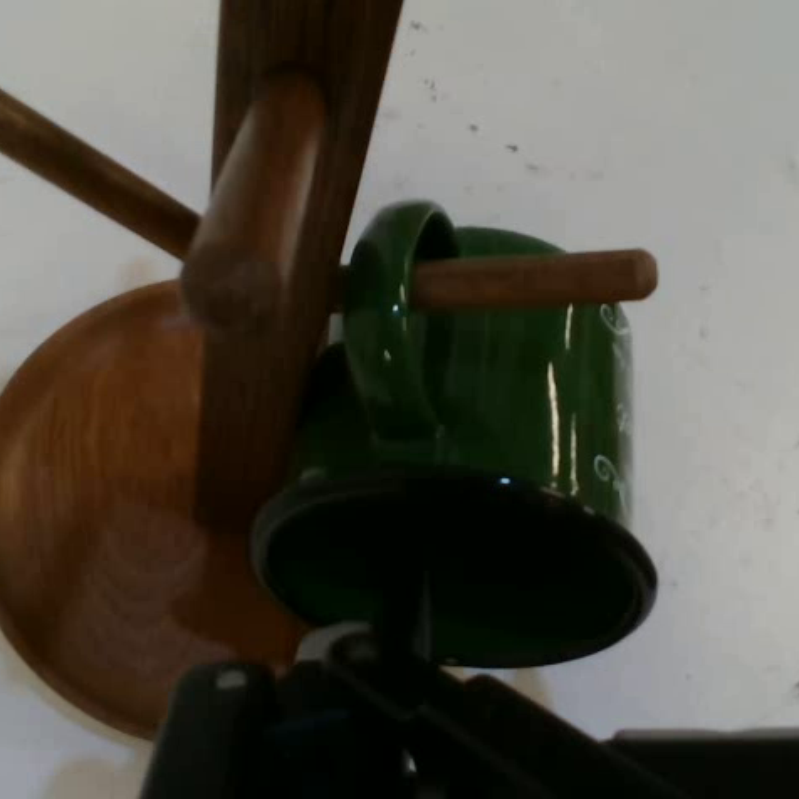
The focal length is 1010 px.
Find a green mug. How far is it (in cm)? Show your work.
Position in the image: (465, 442)
Edges: (308, 391), (630, 500)
Apparent size = sqrt((630 - 308)**2 + (500 - 391)**2) = 340 px
True size ~ 7.5 cm
Distance from the camera = focal length * true size / apparent size = 1010 * 7.5 / 340 = 22.3 cm
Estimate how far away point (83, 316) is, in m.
0.335
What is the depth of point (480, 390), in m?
0.217
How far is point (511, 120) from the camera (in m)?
0.433
